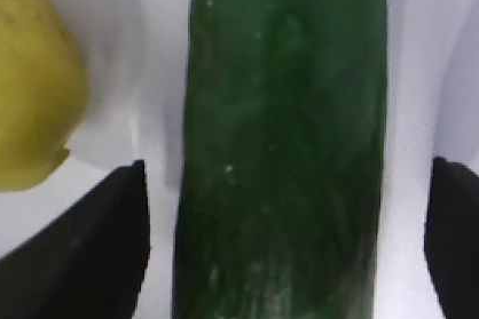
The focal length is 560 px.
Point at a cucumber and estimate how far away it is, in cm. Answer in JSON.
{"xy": [282, 118], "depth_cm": 9.9}
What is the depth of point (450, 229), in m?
0.11
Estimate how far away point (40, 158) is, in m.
0.11
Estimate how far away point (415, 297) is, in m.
0.15
